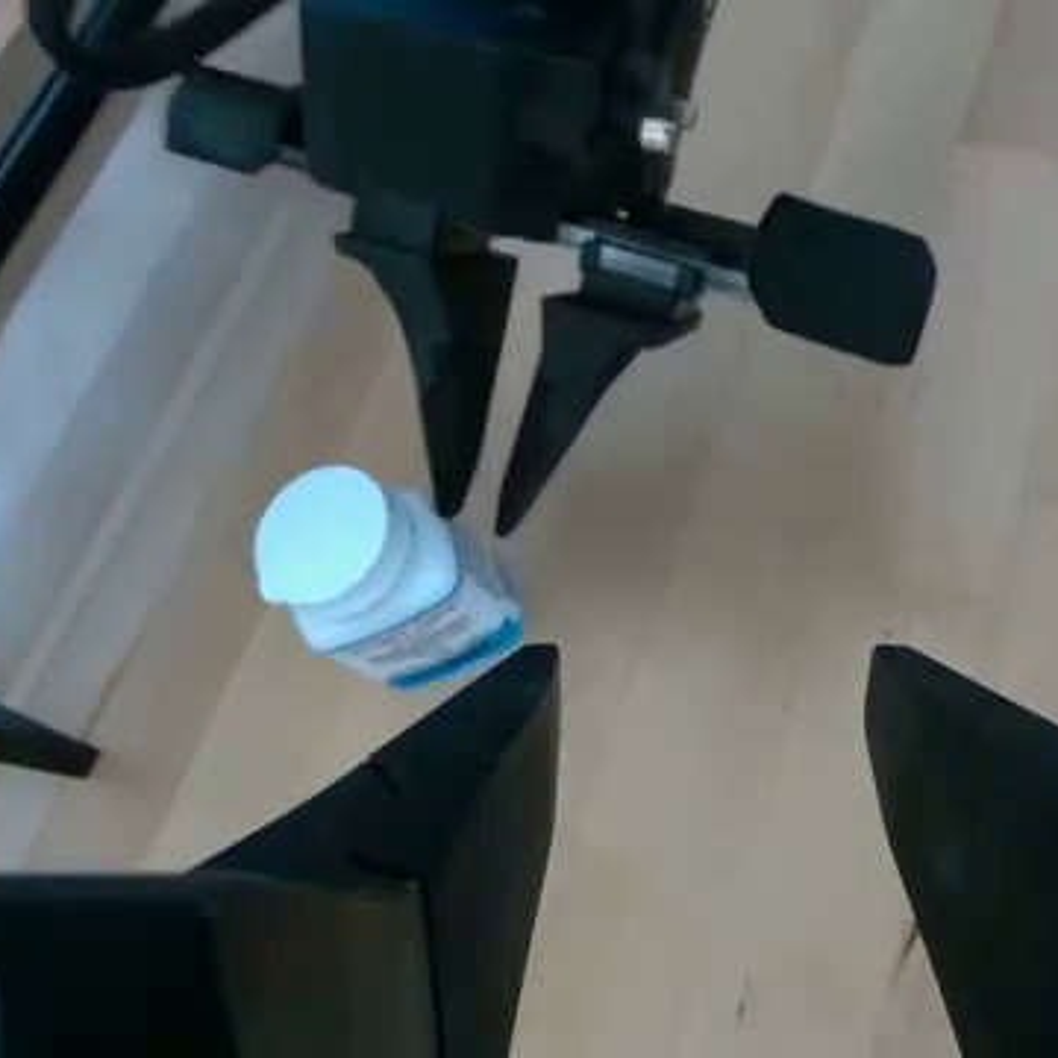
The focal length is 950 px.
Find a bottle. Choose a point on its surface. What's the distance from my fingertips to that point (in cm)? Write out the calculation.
Where the fingertips would meet: pixel (714, 703), depth ≈ 11.0 cm
Bottle: pixel (383, 583), depth ≈ 24.5 cm
Ahead = object depth - fingertip depth = 24.5 - 11.0 = 13.5 cm
Right of the fingertips ≈ -7.3 cm
Down from the fingertips ≈ -0.7 cm
Straight-line distance = √(ahead² + right² + down²) = √(13.5² + (-7.3)² + (-0.7)²) = 15.4 cm
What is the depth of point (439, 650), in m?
0.284
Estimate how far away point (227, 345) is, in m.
0.401
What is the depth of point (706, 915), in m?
0.264
